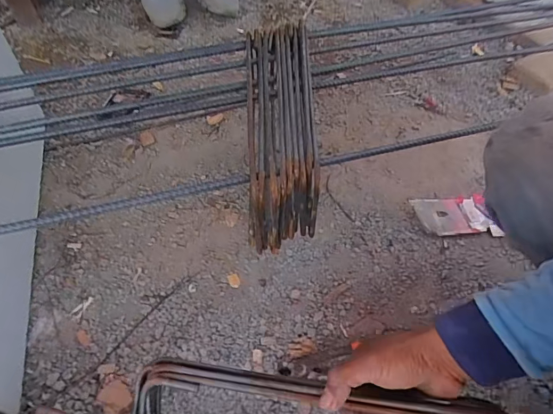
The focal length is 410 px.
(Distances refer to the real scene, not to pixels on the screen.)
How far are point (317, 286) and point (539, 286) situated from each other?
31.6cm

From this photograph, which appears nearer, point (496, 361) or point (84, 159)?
point (496, 361)

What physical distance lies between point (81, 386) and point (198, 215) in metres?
0.29

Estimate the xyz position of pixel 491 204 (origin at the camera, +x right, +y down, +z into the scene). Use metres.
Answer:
(0.228, -0.003, 0.439)

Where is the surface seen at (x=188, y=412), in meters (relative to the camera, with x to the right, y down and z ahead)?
(-0.104, 0.244, 0.491)

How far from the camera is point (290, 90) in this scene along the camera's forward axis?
1.928 ft

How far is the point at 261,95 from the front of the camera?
22.63 inches

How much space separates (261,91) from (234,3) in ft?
2.31

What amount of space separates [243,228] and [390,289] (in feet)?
0.80

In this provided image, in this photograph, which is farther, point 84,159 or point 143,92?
point 84,159

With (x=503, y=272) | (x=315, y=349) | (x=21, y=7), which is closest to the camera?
(x=315, y=349)

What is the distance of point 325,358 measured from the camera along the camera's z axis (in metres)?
0.53

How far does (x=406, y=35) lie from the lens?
71.9 cm

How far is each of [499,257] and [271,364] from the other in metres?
0.38

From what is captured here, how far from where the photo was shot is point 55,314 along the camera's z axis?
56.7 cm

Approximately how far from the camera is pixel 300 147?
507 mm

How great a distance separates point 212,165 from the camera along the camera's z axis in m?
0.78

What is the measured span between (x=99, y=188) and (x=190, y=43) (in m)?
0.53

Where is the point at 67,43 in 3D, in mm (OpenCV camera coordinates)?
(-539, -423, 1070)

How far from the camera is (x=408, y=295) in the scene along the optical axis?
586mm

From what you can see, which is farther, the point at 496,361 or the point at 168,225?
the point at 168,225

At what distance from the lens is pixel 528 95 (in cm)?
87.9

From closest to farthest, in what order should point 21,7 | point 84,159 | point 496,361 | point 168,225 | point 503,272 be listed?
1. point 496,361
2. point 503,272
3. point 168,225
4. point 84,159
5. point 21,7
